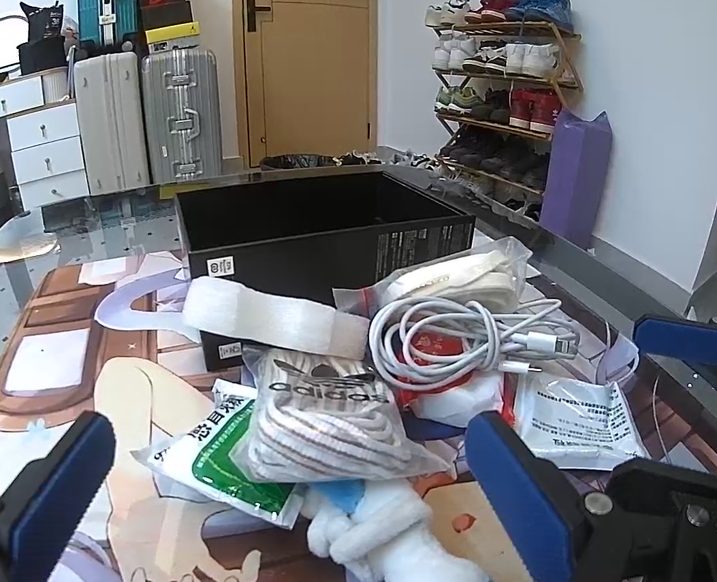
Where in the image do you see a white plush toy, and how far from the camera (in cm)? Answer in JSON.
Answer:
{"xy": [424, 576], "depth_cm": 10.7}

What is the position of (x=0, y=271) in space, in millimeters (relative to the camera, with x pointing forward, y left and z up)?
(316, 367, 21)

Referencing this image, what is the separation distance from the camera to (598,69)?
127.3cm

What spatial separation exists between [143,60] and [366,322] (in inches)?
74.27

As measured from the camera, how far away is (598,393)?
0.648ft

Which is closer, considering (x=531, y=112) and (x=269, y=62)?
(x=531, y=112)

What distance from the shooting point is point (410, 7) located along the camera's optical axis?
6.804 feet

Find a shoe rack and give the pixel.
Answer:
(506, 86)

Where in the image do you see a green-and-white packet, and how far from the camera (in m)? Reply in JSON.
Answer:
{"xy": [220, 453], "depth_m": 0.151}

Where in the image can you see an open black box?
(322,229)

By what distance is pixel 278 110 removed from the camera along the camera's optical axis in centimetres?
234.3

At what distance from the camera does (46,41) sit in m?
1.203

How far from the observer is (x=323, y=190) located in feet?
1.087

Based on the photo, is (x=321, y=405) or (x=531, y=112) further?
(x=531, y=112)

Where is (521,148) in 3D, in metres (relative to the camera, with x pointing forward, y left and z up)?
(1.640, -0.719, 0.605)

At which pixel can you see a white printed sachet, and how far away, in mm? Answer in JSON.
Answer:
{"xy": [581, 419], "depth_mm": 196}

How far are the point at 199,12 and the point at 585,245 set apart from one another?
224.0 cm

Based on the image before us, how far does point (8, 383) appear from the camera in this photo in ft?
0.610

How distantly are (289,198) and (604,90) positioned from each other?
62.13 inches

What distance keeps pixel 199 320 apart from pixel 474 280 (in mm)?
132

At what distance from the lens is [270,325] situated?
0.602ft

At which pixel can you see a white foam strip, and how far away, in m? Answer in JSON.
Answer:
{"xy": [274, 317], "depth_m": 0.185}

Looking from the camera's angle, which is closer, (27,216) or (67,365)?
(67,365)
